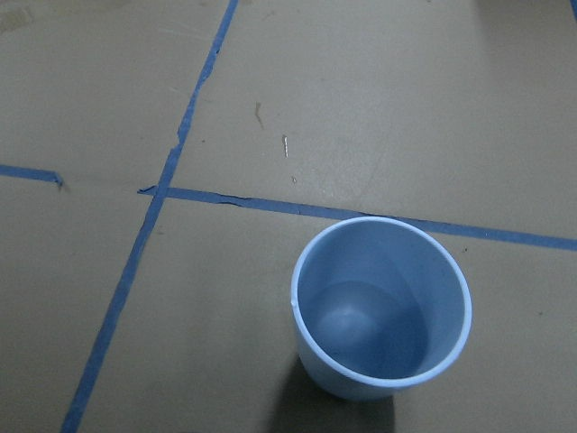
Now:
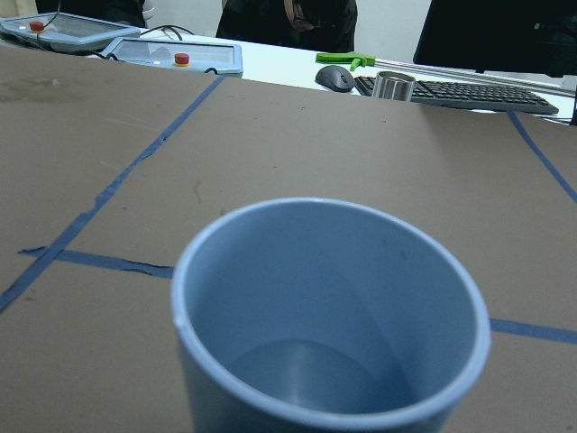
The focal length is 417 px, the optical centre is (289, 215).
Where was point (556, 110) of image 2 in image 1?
out of view
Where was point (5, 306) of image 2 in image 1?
[146, 239]
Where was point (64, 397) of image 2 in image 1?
[208, 304]
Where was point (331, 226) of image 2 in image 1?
[390, 230]
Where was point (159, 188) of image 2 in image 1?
[226, 116]
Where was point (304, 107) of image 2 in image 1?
out of view
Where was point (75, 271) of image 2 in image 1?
[184, 207]
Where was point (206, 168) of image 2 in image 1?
[261, 86]
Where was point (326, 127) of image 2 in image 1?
[370, 17]
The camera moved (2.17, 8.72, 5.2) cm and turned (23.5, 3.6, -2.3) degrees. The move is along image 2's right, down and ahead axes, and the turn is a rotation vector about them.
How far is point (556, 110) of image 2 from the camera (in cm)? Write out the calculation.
Match in image 1: out of view, so can't triangulate
Depth ≈ 94.8 cm
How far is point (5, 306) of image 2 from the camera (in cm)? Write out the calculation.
Match in image 1: (146, 239)
Lens distortion: small
Without the rotation = (146, 239) rotated by (-23.5, -3.6, 2.3) degrees = (92, 421)
Parallax in y = 421 - 306 = 115 px
Pixels from centre = 421 - 215 = 206 px
Depth = (focal length · move down - pixels from centre · move ahead) / parallax = (417 · 8.72 - 206 · 5.2) / 115 = (3636.24 - 1071.2) / 115 = 2565.04 / 115 = 22.3 cm
